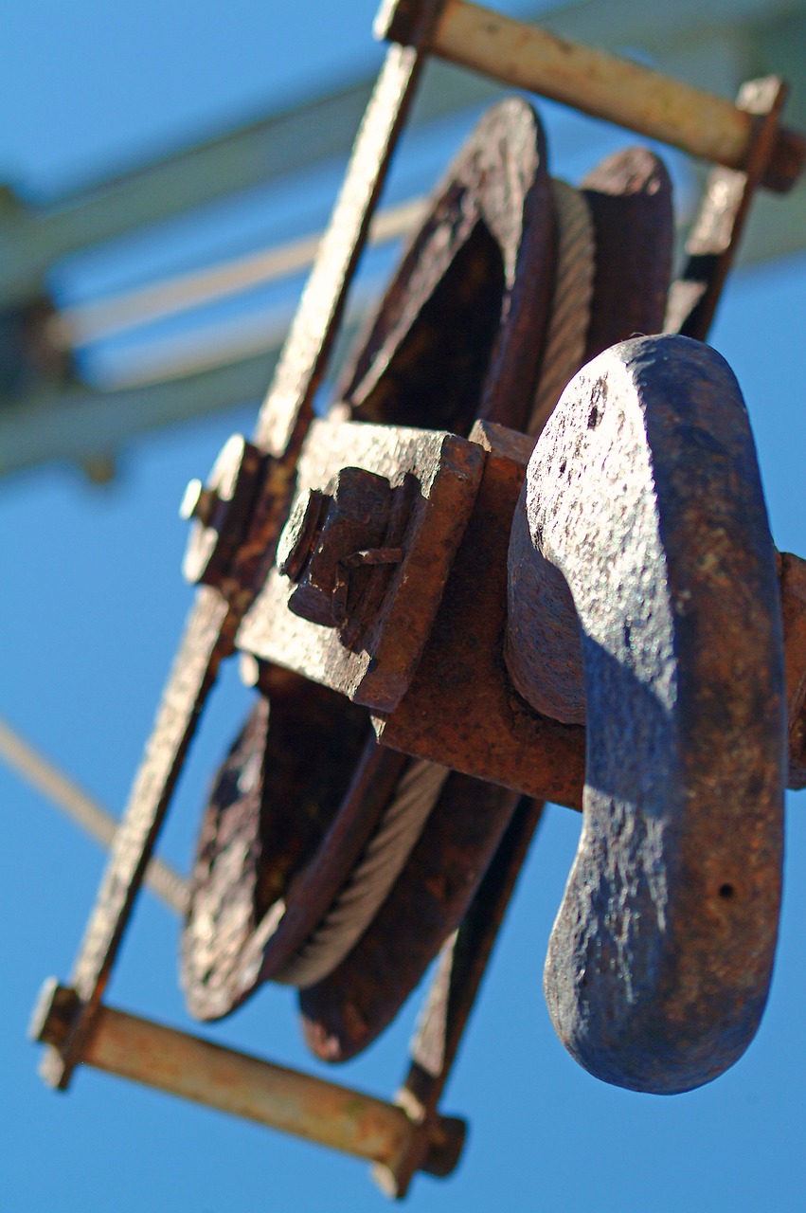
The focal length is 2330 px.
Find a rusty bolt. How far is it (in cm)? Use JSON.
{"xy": [337, 546], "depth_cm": 78.9}
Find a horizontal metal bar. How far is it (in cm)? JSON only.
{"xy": [245, 1084], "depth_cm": 102.6}
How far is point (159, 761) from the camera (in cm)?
102.0
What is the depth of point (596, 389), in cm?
69.4
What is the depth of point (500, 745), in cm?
78.1
